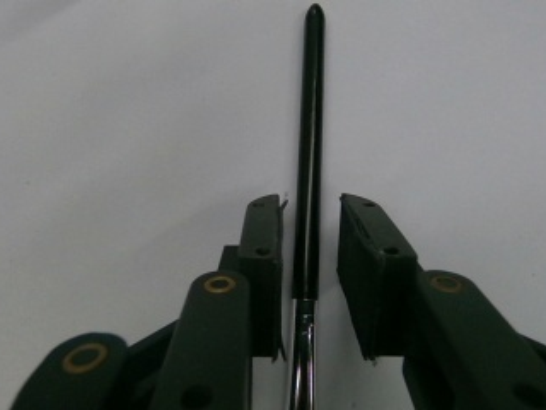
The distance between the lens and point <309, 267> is 10.3 cm.
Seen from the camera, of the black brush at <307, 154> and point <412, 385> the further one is the black brush at <307, 154>.
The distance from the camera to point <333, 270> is 10.6 cm.
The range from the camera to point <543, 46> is 13.2 cm.
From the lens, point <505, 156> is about 12.0 cm away.
